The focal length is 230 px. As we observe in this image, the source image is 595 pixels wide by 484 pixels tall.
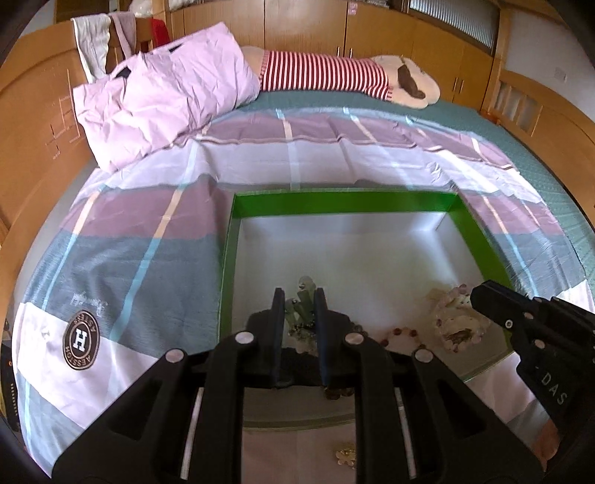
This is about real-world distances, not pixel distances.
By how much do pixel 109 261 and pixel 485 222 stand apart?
0.62 metres

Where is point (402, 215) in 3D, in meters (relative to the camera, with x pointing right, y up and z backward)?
(0.131, 0.027, -0.264)

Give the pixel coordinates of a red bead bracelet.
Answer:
(403,333)

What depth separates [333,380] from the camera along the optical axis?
6.7cm

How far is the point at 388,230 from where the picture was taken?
282 millimetres

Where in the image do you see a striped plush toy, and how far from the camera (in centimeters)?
[334, 76], 73.4 centimeters

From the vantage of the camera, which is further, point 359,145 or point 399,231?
point 359,145

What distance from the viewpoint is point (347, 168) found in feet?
1.28

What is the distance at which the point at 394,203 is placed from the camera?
249 mm

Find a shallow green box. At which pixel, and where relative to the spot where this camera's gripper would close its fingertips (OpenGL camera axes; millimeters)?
[343, 201], offset (49, 73, -110)

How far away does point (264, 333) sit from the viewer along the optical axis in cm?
8.5

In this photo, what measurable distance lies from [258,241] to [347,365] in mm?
215

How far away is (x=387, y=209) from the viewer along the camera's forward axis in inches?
9.99

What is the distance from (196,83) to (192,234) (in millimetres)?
439

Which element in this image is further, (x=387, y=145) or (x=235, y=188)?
(x=387, y=145)

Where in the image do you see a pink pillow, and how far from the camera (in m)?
[163,99], 0.394 m

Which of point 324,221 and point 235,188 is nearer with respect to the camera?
point 324,221

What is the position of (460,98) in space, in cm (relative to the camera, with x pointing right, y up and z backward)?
(104.3, 88.8, -98.4)

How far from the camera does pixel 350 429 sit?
141 millimetres

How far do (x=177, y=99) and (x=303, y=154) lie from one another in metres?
0.33

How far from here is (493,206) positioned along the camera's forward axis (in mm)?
344
